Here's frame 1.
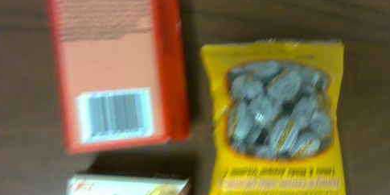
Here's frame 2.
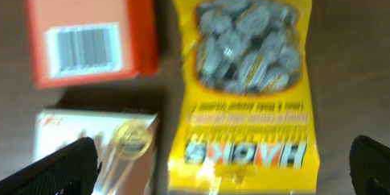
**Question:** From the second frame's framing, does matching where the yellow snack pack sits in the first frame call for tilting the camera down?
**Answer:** no

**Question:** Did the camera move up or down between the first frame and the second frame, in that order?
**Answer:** down

